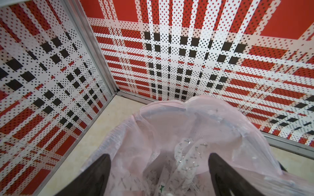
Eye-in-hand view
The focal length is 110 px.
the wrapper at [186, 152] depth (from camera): 8.4 inches
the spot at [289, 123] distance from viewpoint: 14.6 inches
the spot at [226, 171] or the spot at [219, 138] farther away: the spot at [219, 138]
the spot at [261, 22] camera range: 8.8 inches
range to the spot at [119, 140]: 5.1 inches
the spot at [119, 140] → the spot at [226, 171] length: 4.2 inches
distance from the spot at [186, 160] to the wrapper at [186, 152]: 0.7 inches
